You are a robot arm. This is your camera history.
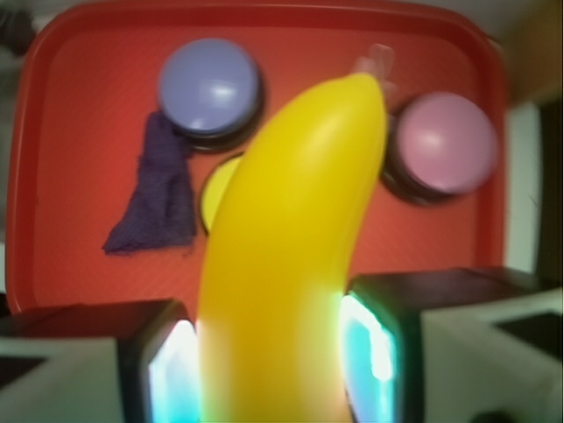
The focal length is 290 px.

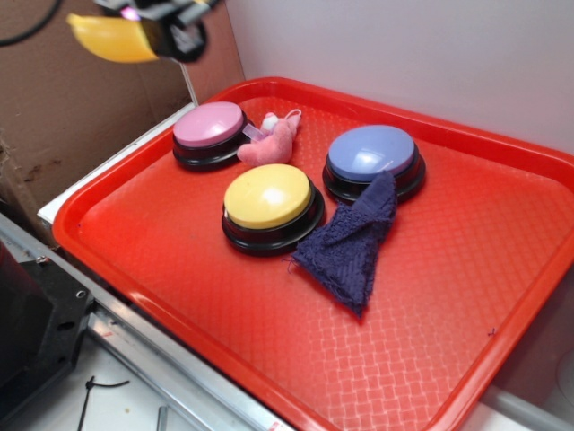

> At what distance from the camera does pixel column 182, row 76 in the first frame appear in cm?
Roughly 20.1 centimeters.
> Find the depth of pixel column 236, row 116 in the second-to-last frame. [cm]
Roughly 20.2 centimeters.
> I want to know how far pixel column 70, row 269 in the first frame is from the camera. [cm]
Roughly 23.9 centimeters.
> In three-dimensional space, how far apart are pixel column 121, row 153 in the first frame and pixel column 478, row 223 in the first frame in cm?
Roughly 29.9 centimeters.
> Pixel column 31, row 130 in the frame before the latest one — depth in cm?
Roughly 23.5 centimeters.
